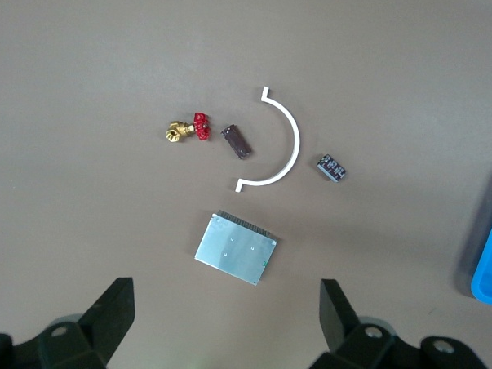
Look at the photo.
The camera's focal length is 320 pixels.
fingertip approach distance the capacitor at (237, 140):
42.3cm
the metal box at (237, 247) from gripper fingertips:
43.5cm
wrist image vertical delta from the tool axis to the capacitor at (237, 140):
up: 9.1cm
